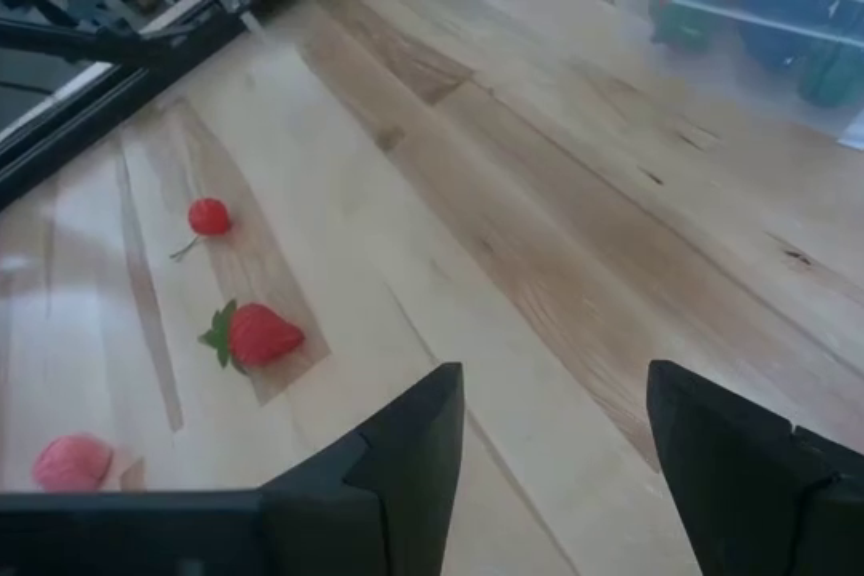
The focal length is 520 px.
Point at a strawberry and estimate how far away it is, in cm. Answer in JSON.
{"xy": [252, 336], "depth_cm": 26.3}
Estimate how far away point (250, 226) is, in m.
0.35
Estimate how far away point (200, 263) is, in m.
0.35
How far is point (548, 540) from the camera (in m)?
0.19
